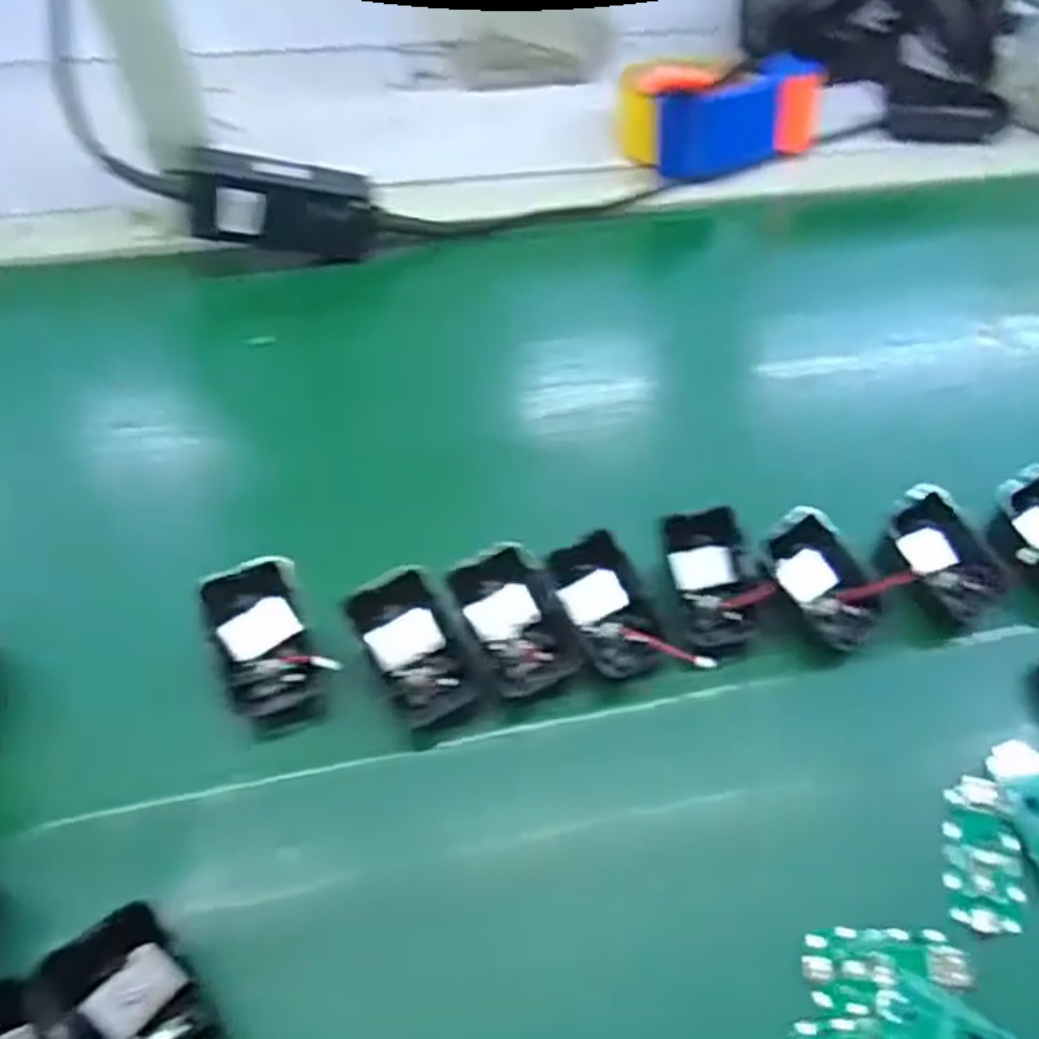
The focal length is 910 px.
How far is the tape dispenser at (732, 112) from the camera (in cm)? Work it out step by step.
Edge pixels: (617, 126), (819, 114)
Actual size ≈ 15.9 cm
Apparent size = √((819 − 617)² + (126 − 114)²) = 202 px
Depth = focal length × actual size ÷ apparent size = 910 × 15.9 ÷ 202 = 71.6 cm
